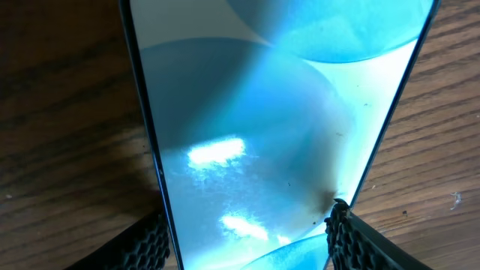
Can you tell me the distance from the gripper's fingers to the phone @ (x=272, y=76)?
About 6cm
